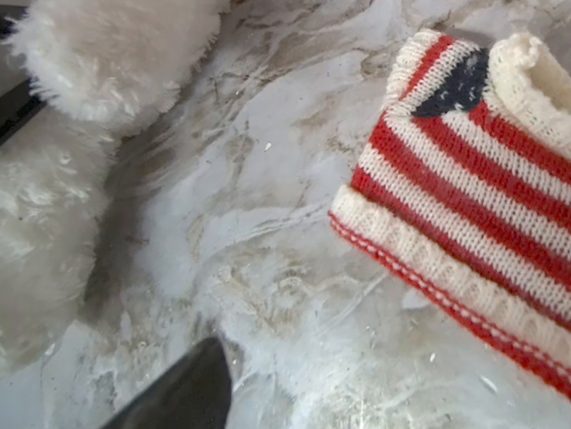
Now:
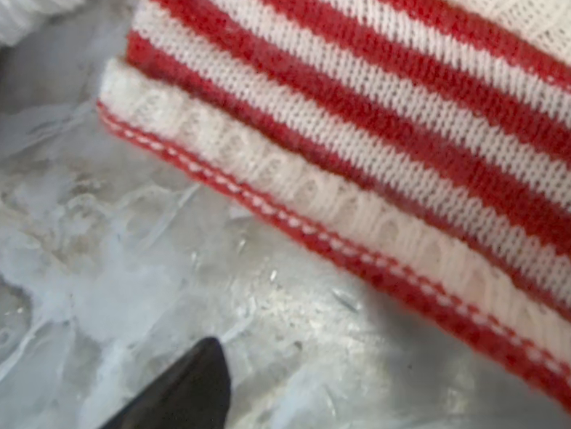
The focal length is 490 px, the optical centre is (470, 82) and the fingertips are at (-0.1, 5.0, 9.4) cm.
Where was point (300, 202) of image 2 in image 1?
[467, 299]
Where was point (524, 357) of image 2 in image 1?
out of view
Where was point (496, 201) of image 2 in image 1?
out of view
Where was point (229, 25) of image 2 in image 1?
[422, 168]
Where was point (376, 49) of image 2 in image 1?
[523, 193]
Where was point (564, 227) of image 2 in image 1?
out of view
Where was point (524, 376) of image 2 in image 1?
out of view
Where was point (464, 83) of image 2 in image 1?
out of view
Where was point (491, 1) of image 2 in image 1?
out of view
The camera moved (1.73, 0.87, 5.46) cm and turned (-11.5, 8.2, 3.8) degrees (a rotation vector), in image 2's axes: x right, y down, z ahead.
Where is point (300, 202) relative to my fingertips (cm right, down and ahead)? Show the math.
Same point in image 1: (467, 299)
Lens distortion: small
With the camera's turn undone = (467, 299) rotated by (11.5, -8.2, -3.8) degrees = (409, 193)
Parallax in x = 409 − 300 = 109 px
Pixels from centre = 409 − 470 = -61 px
Depth = (focal length × move right − pixels from centre × move ahead) ÷ parallax = (490 × 1.73 − (-61) × 5.46) ÷ 109 = (847.7 − (-333.06)) ÷ 109 = 1180.76 ÷ 109 = 10.8 cm
Right of the camera ≈ -3.8 cm
Down from the camera ≈ 2.5 cm
Offset = (right, down, depth) − fingertips = (-3.8, 2.5, 10.8) − (-0.1, 5.0, 9.4) = (-3.7, -2.5, 1.4) cm
Would closing now pinch that exact spot? no
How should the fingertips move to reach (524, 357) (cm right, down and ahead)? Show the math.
Same point in image 1: out of view, so can't triangulate
Depth by eye ≈ 9.0 cm
Right of the camera ≈ 1.0 cm
Down from the camera ≈ 4.7 cm
Offset = (right, down, depth) − fingertips = (1.0, 4.7, 9.0) − (-0.1, 5.0, 9.4) = (1.1, -0.3, -0.4) cm
Would closing now pinch that exact spot? yes
